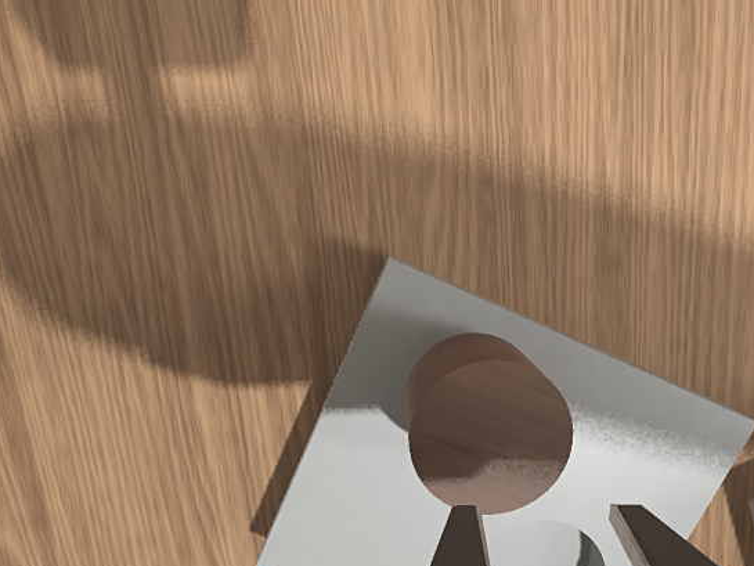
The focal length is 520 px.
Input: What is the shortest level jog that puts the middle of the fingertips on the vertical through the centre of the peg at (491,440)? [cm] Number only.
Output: 1.3
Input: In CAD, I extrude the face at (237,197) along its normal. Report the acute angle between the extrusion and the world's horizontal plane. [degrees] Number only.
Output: 90
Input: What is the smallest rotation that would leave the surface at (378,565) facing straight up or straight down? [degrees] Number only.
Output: 0
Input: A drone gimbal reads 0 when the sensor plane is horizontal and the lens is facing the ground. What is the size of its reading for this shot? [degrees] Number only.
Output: 7
